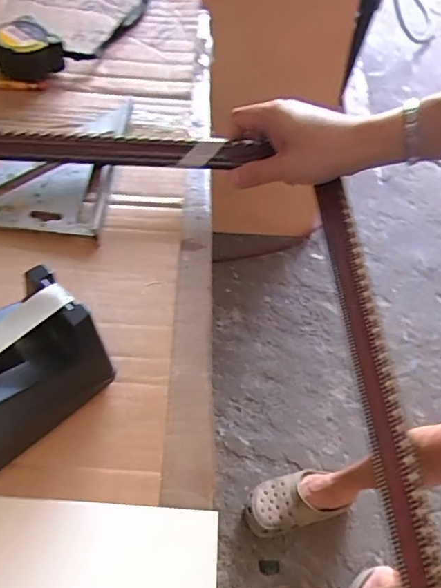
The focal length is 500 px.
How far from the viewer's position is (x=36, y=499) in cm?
33.0

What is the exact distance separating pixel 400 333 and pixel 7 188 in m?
1.161

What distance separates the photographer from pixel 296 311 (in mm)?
1383

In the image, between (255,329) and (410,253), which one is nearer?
(255,329)

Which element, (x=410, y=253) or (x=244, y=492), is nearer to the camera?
(x=244, y=492)

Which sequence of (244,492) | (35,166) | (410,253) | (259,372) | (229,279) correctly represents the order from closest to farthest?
(35,166), (244,492), (259,372), (229,279), (410,253)

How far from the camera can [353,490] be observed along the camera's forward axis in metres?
1.016

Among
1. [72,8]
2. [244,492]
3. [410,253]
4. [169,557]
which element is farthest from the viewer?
[410,253]

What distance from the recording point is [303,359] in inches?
51.27

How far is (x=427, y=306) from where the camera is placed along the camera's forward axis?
1450 mm

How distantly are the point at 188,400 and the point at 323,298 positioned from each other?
1.079 meters

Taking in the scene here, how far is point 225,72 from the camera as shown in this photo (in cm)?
138.9

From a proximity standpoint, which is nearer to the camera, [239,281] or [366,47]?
[239,281]

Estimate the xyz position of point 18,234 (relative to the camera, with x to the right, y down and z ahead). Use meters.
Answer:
(-0.185, -0.053, 0.452)

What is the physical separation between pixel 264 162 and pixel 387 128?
0.347 ft

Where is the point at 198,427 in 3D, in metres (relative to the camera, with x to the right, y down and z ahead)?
(-0.017, 0.104, 0.376)

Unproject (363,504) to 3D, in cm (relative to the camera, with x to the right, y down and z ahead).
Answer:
(32.4, 47.6, 110.0)

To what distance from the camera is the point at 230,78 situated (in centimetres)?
141.1

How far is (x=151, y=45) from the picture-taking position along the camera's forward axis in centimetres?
64.1

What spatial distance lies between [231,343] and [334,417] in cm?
31.7

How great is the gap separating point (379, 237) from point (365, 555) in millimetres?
905

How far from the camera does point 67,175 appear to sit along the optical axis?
1.607 feet

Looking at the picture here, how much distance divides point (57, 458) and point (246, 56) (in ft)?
4.203
